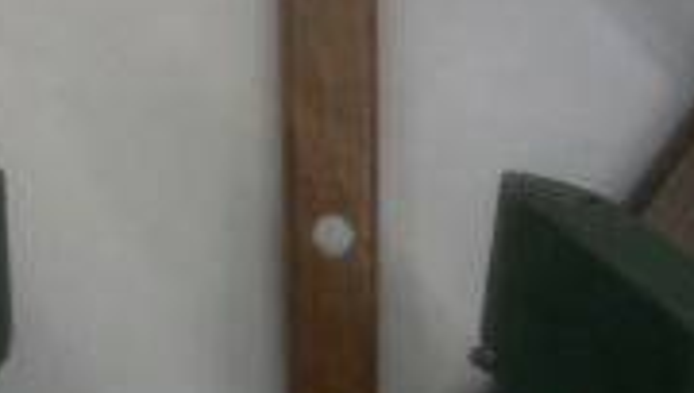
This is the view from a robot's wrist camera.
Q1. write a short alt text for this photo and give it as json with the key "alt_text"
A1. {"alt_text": "blurry close-up of a brown wooden strip with a round pale dot on it, against a light grey background, with dark gripper parts at the edges"}

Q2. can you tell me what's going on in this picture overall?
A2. it's a blurry close-up of a brown, wood-looking strip running top to bottom over a pale grey background, with a round light-coloured spot on it. a dark gripper finger comes in at the lower right, and a bit of another dark part shows at the left edge. there's also another brown piece partly visible at the right edge.

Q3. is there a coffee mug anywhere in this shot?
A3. no, there's no coffee mug in view.

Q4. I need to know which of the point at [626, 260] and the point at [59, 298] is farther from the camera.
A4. The point at [59, 298].

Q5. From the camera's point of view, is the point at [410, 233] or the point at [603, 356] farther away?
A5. The point at [410, 233].

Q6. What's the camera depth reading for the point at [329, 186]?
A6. 5.2 in.

